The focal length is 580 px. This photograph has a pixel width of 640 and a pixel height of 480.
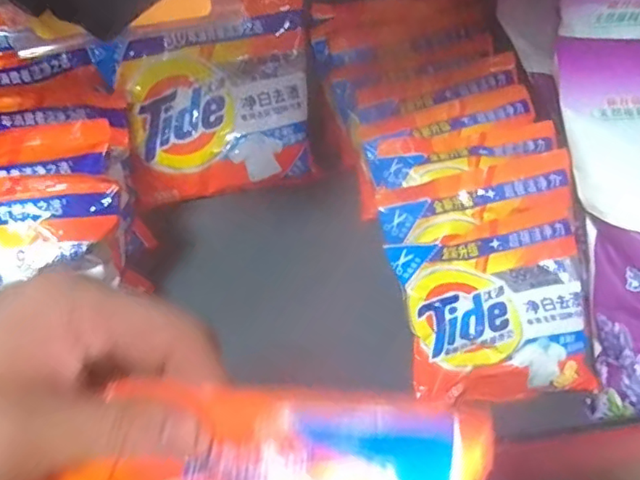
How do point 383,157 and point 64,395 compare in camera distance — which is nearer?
point 64,395

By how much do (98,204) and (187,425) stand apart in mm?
299

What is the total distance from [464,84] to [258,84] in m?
0.196

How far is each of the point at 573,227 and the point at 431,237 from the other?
0.395 ft

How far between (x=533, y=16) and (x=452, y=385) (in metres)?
0.347

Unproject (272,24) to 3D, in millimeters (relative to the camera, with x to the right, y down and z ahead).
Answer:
(-45, -206, 549)

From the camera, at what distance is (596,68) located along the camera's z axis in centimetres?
48.3

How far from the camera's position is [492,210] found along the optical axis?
0.486m

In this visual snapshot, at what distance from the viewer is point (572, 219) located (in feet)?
1.619

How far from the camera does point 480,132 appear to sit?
0.524 meters

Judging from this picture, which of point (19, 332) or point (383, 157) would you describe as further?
point (383, 157)

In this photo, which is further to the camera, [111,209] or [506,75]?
[506,75]

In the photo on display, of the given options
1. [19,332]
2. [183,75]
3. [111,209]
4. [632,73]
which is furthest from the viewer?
[183,75]

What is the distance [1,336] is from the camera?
6.46 inches

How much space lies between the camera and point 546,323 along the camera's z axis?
0.444 m

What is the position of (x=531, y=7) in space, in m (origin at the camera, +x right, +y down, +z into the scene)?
(0.195, -0.215, 0.541)

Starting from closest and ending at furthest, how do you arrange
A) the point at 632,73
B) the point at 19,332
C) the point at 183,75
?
the point at 19,332 < the point at 632,73 < the point at 183,75

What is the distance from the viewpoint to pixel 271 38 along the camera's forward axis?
55.2 centimetres

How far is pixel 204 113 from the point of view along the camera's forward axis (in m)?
0.549

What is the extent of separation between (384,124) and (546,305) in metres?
0.209

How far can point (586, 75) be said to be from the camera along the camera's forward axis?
1.564 ft

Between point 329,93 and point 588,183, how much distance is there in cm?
24.0

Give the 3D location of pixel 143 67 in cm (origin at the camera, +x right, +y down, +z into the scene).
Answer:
(-16.7, -16.4, 53.9)
